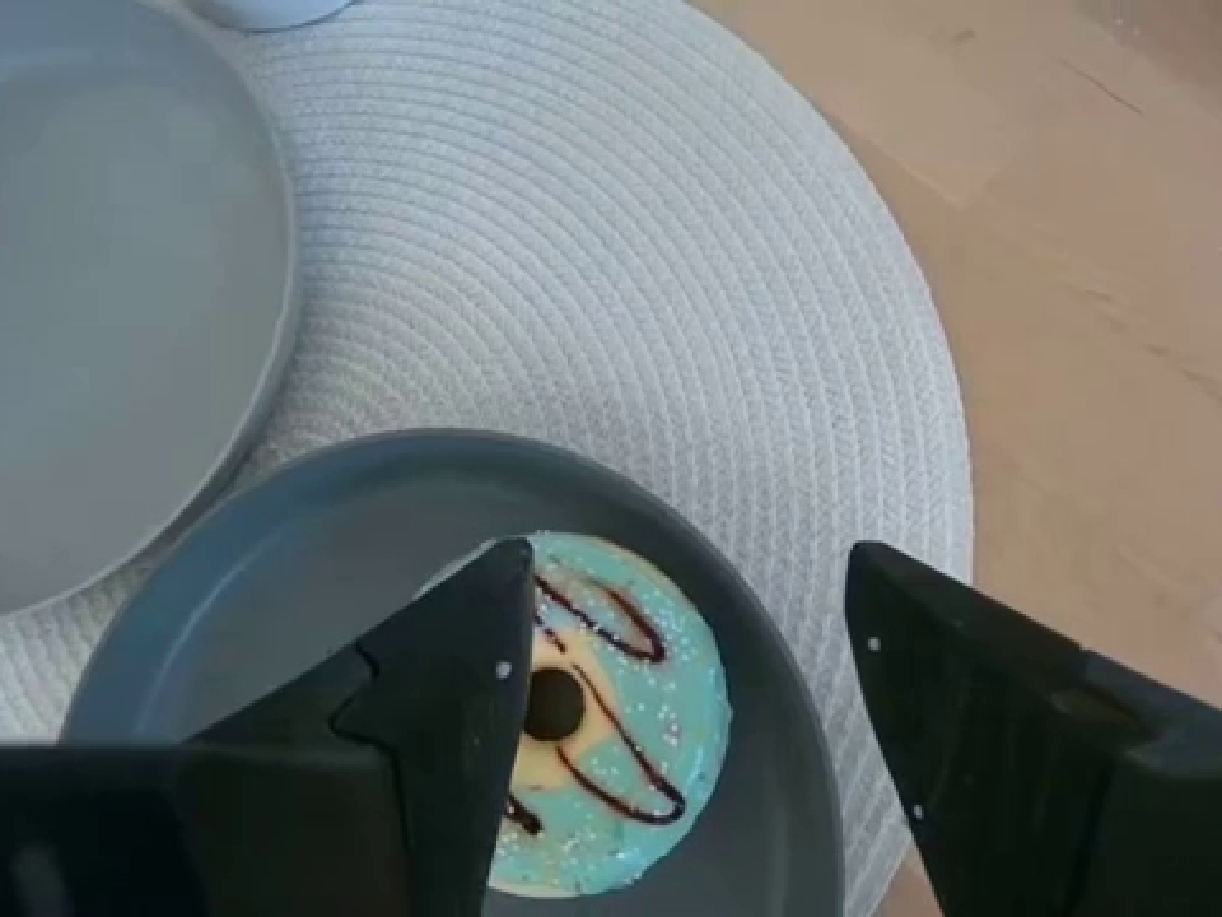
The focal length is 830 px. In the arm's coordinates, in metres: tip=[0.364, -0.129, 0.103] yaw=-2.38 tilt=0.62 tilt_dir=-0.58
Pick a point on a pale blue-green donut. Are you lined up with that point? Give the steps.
Pale blue-green donut: pixel (594, 714)
Where the gripper would land if lowered vertically: (721, 629)
Offset right in the picture ≈ -0.028 m
Offset up in the picture ≈ -0.019 m
Picture right, in the arm's axes = (cos(yaw), sin(yaw)) = (cos(-2.38), sin(-2.38)) = (-0.724, -0.690)
Picture up, in the arm's axes = (-sin(yaw), cos(yaw)) = (0.690, -0.724)
Move = offset right × picture right + offset up × picture up = -0.028 × (-0.724, -0.690) + (-0.019) × (0.690, -0.724) = (0.007, 0.033) m
Goal = tip + move = (0.364, -0.129) + (0.007, 0.033) = (0.371, -0.096) m
Length of the move = √(0.007² + 0.033²) = 0.034 m
Lined up (within 0.02 m)? 0.034 ≥ 0.02, so no
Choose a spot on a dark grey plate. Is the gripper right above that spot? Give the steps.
Dark grey plate: pixel (263, 666)
Where the gripper would land if lowered vertically: (721, 629)
Offset right in the picture ≈ -0.124 m
Offset up in the picture ≈ -0.009 m
Picture right, in the arm's axes = (cos(yaw), sin(yaw)) = (cos(-2.38), sin(-2.38)) = (-0.724, -0.690)
Picture up, in the arm's axes = (-sin(yaw), cos(yaw)) = (0.690, -0.724)
Move = offset right × picture right + offset up × picture up = -0.124 × (-0.724, -0.690) + (-0.009) × (0.690, -0.724) = (0.084, 0.092) m
Goal = tip + move = (0.364, -0.129) + (0.084, 0.092) = (0.448, -0.037) m
Length of the move = √(0.084² + 0.092²) = 0.125 m
Lined up (within 0.02 m)? 0.125 ≥ 0.02, so no
